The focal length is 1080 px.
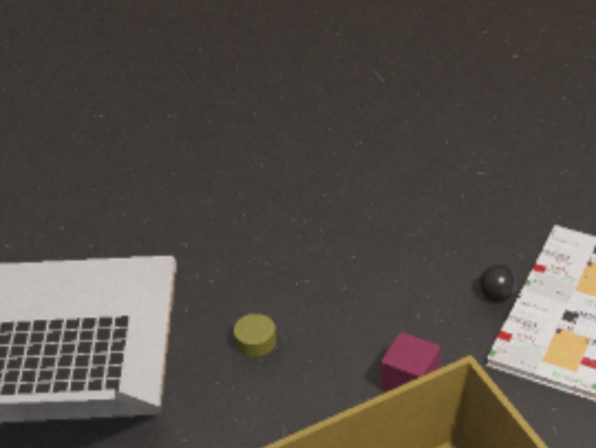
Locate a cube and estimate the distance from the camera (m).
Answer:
(409, 360), 1.134 m

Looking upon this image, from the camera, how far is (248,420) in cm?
115.0

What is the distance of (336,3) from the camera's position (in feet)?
5.78

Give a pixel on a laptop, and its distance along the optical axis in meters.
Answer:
(1, 349), 1.235 meters

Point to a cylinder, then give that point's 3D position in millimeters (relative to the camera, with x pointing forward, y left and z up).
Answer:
(254, 334), at (1213, 48, -124)

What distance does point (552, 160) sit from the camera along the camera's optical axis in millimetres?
1438

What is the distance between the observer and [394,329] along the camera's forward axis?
1233 mm
